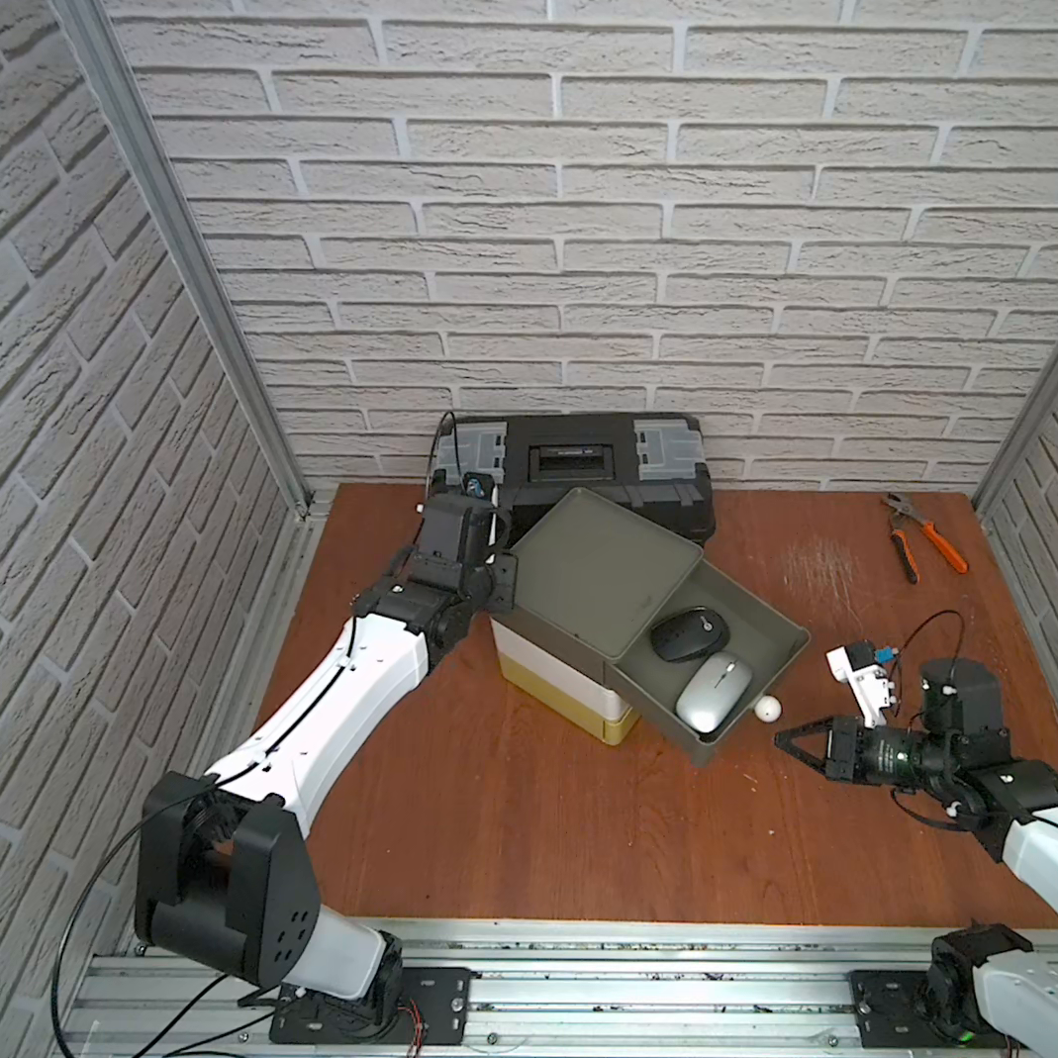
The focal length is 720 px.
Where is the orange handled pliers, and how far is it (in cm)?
(899, 526), 119.7 cm
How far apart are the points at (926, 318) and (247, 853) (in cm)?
103.0
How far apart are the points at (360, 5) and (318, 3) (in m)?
0.044
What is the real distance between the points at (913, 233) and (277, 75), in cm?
77.1
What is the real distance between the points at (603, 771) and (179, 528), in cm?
63.0
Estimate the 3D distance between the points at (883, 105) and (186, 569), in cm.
101.5
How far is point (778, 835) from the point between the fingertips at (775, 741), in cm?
16.4
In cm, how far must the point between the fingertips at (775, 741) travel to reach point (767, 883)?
18.7
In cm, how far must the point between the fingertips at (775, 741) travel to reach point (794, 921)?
21.6
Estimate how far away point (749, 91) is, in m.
0.790
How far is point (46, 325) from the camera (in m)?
0.693
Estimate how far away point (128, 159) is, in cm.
81.5
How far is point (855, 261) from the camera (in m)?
0.949
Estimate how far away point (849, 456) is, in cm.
120.6
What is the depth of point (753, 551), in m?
1.171
